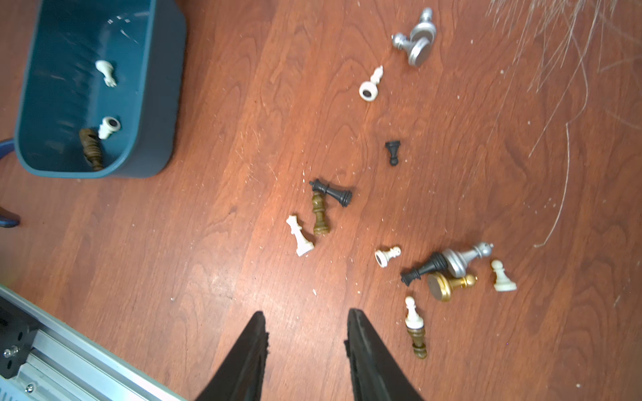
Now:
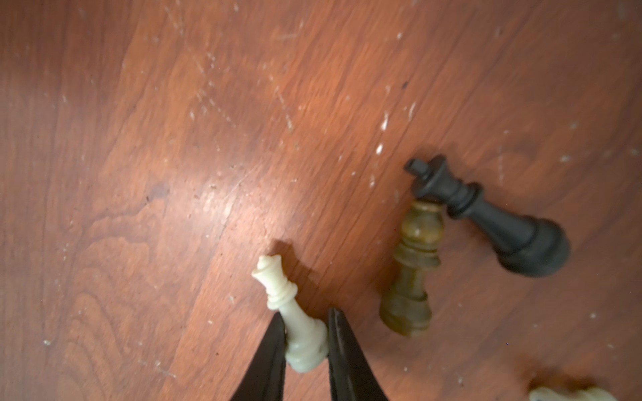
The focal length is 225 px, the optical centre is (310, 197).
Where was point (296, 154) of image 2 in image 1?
[279, 187]
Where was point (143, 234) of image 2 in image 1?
[226, 228]
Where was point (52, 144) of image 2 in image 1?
[195, 201]
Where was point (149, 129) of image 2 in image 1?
[231, 189]
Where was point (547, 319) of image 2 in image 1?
[370, 224]
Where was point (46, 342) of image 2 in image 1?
[171, 299]
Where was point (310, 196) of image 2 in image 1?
[285, 199]
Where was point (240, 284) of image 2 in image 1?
[263, 239]
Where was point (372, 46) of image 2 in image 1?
[296, 154]
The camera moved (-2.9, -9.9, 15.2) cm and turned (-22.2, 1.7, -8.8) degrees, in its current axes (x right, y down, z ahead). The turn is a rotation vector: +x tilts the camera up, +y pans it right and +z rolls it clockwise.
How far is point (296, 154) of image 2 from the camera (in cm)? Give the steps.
In image 1: (279, 187)
Lens distortion: small
Corrected for the turn = (279, 187) rotated by (22.2, -1.7, 8.8) degrees = (278, 87)
Shift in y = 87 - 154 = -67 px
Pixels from centre = 87 - 197 = -110 px
Depth = (focal length × move down - pixels from centre × move ahead) / shift = (225 × (-9.9) - (-110) × 15.2) / (-67) = (-2227.5 - (-1672)) / (-67) = -555.5 / (-67) = 8.3 cm
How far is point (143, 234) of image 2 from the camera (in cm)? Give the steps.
In image 1: (226, 228)
Lens distortion: small
Corrected for the turn = (226, 228) rotated by (22.2, -1.7, 8.8) degrees = (218, 125)
Shift in y = 125 - 234 = -109 px
Pixels from centre = 125 - 197 = -72 px
Depth = (focal length × move down - pixels from centre × move ahead) / shift = (225 × (-9.9) - (-72) × 15.2) / (-109) = (-2227.5 - (-1094.4)) / (-109) = -1133.1 / (-109) = 10.4 cm
